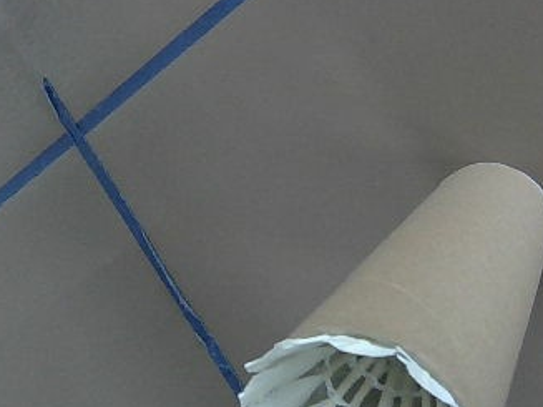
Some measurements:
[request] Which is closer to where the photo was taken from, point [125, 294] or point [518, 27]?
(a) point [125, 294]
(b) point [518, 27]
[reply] b
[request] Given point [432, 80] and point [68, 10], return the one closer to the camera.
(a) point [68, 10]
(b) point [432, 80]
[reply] b
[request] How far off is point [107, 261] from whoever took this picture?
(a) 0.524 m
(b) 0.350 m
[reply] a
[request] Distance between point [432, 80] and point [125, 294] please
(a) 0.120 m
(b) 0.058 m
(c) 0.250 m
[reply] c
